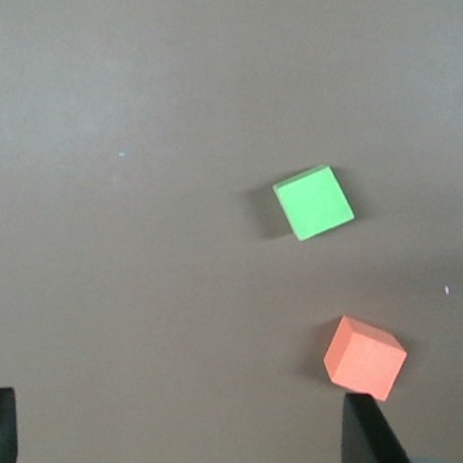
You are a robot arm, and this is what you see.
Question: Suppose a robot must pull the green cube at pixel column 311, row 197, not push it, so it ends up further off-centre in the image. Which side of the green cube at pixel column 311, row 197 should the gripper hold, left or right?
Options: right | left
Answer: right

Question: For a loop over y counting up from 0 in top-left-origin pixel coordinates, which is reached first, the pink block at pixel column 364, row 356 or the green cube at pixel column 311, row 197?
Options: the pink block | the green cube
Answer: the green cube

